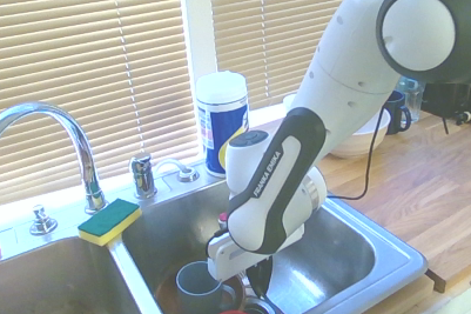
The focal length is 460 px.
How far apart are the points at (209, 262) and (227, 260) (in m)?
0.03
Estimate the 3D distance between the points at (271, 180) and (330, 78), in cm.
15.8
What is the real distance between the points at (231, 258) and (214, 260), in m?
0.04
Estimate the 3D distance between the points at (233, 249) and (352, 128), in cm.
35.2
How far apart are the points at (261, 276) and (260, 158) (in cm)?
27.6
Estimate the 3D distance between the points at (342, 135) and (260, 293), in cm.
45.8
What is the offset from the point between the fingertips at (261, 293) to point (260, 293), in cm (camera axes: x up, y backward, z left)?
0.7, 1.8, 0.3
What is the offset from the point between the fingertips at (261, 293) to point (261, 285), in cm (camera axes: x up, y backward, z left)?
2.5, 2.3, 0.1
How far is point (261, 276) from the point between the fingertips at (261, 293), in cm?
5.3
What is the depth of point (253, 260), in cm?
83.4
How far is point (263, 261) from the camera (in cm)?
86.2
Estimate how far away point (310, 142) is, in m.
0.56
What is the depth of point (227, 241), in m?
0.79
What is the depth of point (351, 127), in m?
0.57
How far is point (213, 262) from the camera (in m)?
0.79
